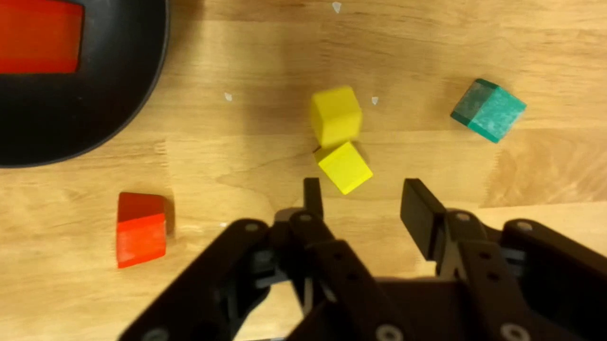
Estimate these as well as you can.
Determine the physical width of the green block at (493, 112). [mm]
40 millimeters
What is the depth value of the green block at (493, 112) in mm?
250 millimeters
